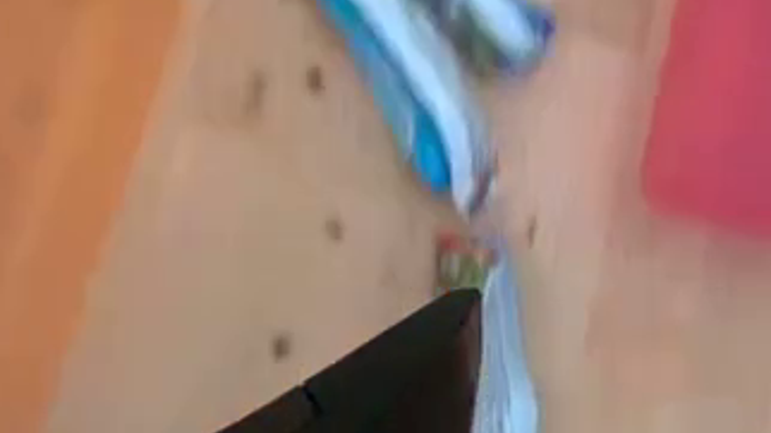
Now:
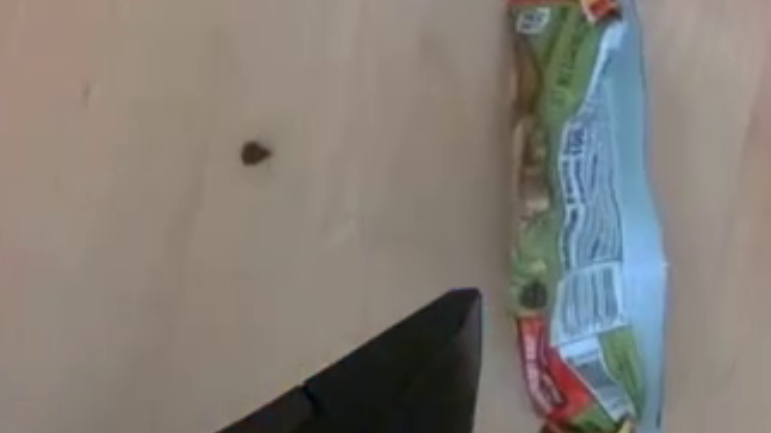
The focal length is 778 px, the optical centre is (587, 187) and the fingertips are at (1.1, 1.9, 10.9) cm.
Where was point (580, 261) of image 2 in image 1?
[484, 412]
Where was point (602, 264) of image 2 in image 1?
[497, 415]
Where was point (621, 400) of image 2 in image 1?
out of view
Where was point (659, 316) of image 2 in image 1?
out of view
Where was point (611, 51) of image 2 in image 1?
[495, 283]
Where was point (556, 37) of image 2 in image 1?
[464, 273]
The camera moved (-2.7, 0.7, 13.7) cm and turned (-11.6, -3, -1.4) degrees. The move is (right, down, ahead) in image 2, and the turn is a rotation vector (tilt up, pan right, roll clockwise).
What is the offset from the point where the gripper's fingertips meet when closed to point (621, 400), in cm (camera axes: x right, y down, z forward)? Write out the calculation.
In image 1: out of view, so can't triangulate
Depth ≈ 19.3 cm
Right of the camera = (x - centre x) * depth / focal length = (621 - 587) * 19.3 / 778 = 0.8 cm
Down from the camera = (y - centre y) * depth / focal length = (400 - 187) * 19.3 / 778 = 5.3 cm
Offset = (right, down, depth) - fingertips = (0.8, 5.3, 19.3) - (1.1, 1.9, 10.9) = (-0.3, 3.4, 8.4) cm
If I closed now, would that point be between the fingertips? no
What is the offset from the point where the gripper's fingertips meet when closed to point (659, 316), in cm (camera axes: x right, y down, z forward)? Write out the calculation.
In image 1: out of view, so can't triangulate
Depth ≈ 20.3 cm
Right of the camera = (x - centre x) * depth / focal length = (659 - 587) * 20.3 / 778 = 1.9 cm
Down from the camera = (y - centre y) * depth / focal length = (316 - 187) * 20.3 / 778 = 3.4 cm
Offset = (right, down, depth) - fingertips = (1.9, 3.4, 20.3) - (1.1, 1.9, 10.9) = (0.8, 1.5, 9.4) cm
If I closed now, would that point be between the fingertips? no
